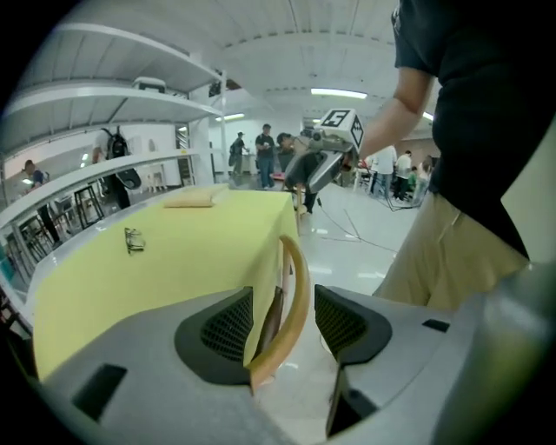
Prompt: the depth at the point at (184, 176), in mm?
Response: approx. 3138 mm

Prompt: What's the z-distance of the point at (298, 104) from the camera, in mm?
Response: approx. 3751 mm

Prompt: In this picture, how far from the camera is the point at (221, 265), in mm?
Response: approx. 190 mm

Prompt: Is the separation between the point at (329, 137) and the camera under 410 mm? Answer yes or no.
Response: yes

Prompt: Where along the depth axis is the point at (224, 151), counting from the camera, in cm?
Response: approx. 133.4 cm

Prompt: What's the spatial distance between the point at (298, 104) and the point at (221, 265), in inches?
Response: approx. 220.6 in

